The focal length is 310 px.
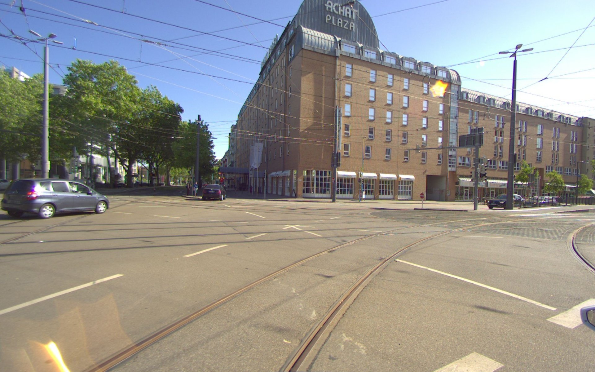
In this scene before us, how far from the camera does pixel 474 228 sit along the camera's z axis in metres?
13.2

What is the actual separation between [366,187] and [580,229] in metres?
32.1

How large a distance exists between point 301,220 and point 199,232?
18.1 feet

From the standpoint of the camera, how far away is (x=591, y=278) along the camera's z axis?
5.79 m

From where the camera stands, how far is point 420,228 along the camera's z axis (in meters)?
12.5

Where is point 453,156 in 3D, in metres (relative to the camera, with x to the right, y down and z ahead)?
(27.54, -5.56, 54.70)

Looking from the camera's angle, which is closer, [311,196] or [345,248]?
[345,248]

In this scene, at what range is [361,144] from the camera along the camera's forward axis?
45.4 meters

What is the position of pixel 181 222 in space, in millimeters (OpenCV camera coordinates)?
(-4703, 1296, 12125)

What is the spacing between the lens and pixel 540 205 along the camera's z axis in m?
31.4

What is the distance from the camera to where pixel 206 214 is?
15031 millimetres

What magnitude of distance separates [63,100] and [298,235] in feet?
161

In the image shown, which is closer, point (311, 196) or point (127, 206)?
point (127, 206)

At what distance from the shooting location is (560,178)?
231ft

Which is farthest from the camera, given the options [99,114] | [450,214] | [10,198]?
[99,114]

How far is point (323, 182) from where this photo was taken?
164 ft

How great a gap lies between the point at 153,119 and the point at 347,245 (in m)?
57.3

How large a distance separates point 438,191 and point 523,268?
52.4m

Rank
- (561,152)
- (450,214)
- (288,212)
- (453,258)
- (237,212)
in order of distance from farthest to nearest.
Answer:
(561,152), (450,214), (288,212), (237,212), (453,258)

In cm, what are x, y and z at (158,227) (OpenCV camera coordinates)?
(-491, 130, 1064)

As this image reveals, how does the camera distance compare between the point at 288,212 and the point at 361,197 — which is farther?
the point at 361,197

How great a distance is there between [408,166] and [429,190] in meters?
9.90

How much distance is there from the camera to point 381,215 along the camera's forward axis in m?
18.0
